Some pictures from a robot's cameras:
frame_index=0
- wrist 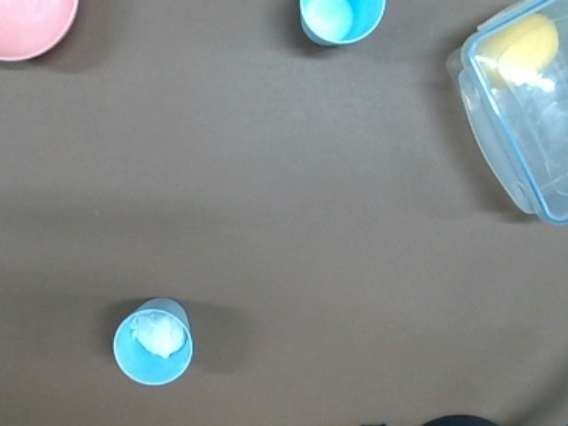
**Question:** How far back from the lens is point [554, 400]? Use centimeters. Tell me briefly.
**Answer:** Roughly 69.1 centimetres.

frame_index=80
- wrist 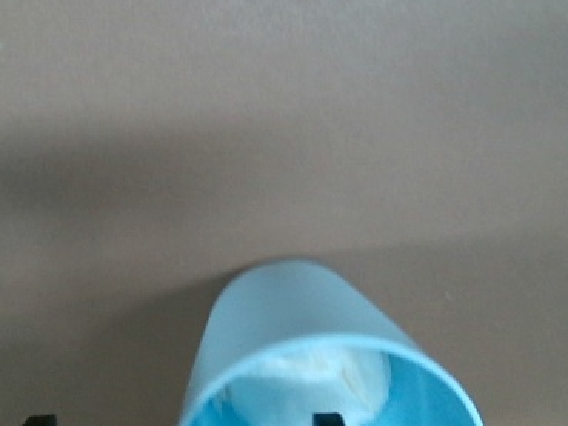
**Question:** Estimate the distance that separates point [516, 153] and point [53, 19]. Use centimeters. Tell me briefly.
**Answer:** They're about 15.7 centimetres apart.

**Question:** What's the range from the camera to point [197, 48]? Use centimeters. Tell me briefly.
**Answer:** 18.6 centimetres from the camera.

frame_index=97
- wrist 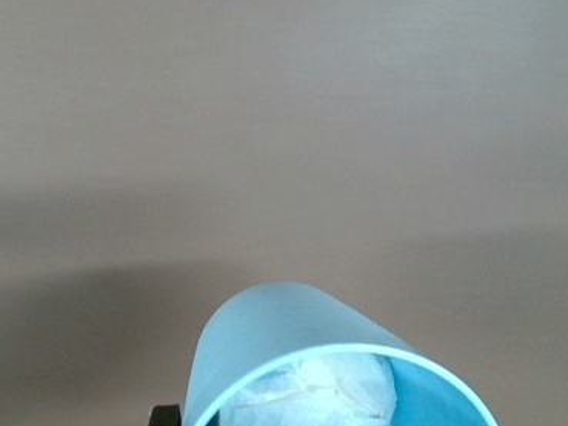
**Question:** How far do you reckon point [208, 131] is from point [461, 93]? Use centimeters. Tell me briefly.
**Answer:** Around 14.2 centimetres, point to point.

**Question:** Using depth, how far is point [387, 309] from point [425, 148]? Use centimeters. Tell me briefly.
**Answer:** Estimated: 9.6 centimetres.

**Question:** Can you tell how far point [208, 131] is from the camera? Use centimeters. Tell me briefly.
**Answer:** 32.9 centimetres or so.

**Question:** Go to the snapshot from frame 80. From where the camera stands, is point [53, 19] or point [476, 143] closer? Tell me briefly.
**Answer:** Point [53, 19] is in front.

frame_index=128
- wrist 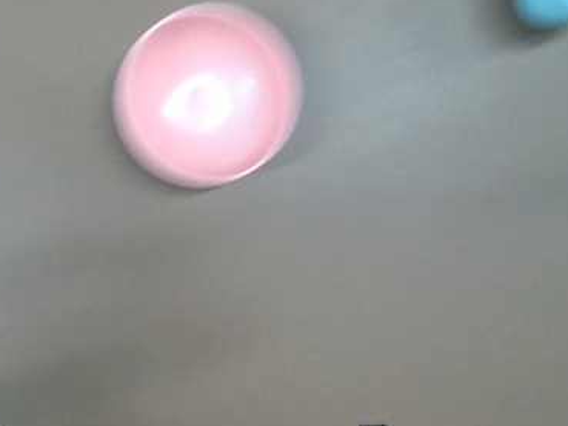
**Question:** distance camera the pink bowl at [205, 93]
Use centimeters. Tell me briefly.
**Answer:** About 49.2 centimetres from the camera.

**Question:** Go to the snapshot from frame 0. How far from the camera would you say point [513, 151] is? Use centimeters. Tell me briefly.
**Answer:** Close to 57.5 centimetres.

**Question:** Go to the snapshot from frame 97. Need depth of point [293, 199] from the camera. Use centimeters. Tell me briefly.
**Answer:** 34.0 centimetres, roughly.

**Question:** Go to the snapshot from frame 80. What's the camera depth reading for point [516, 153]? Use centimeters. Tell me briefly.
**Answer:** 20.8 centimetres, roughly.

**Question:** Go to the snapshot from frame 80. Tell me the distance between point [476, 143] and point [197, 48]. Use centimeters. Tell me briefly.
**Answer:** Approximately 9.7 centimetres.

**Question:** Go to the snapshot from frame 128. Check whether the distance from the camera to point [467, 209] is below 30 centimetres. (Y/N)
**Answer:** N

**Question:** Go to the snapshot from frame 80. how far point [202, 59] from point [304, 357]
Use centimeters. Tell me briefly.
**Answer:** My estimate is 10.5 centimetres.

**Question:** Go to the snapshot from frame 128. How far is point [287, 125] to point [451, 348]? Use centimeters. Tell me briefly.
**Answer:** Close to 24.8 centimetres.

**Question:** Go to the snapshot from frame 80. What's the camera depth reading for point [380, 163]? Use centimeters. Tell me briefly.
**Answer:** Approximately 20.3 centimetres.

